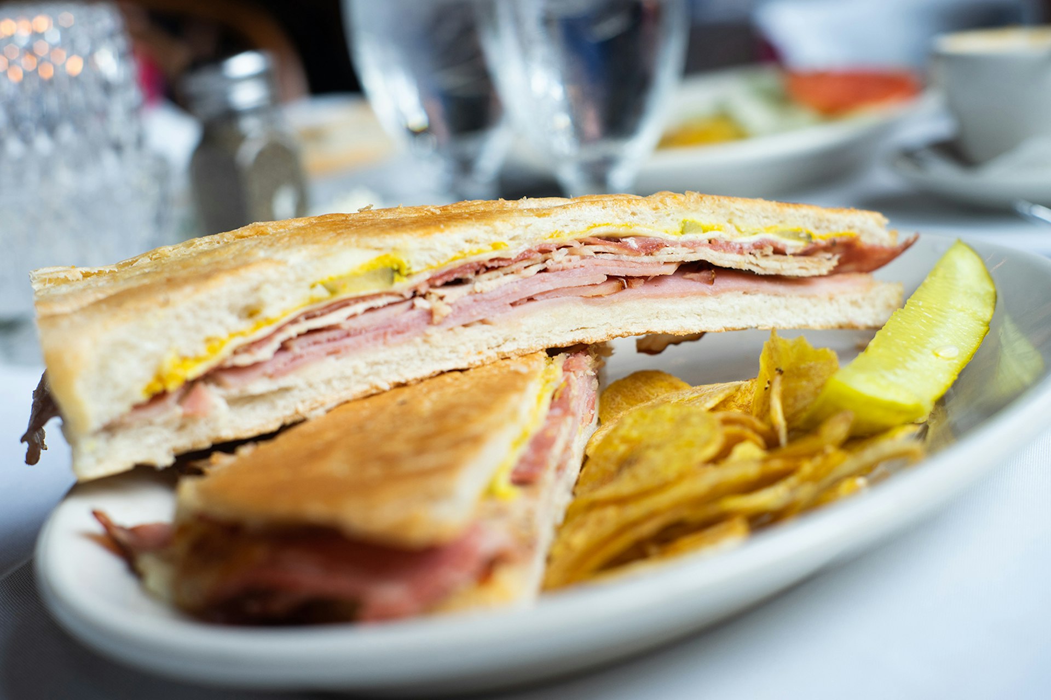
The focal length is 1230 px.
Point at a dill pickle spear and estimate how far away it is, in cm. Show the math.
Position in the image: (916, 348)
Endpoints: (814, 423), (987, 270)
Size in pixels = sqrt((987 - 814)^2 + (423 - 270)^2) = 231 px
True size: about 4.6 cm
Distance from the camera = focal length * true size / size in pixels = 1230 * 4.6 / 231 = 24.5 cm
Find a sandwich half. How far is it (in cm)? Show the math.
Position in the image: (421, 307)
Endpoints: (50, 363), (907, 244)
Size in pixels = sqrt((907 - 50)^2 + (363 - 244)^2) = 865 px
True size: about 19.1 cm
Distance from the camera = focal length * true size / size in pixels = 1230 * 19.1 / 865 = 27.2 cm
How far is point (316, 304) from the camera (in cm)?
26.2
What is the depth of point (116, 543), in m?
0.21
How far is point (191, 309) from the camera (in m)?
0.25
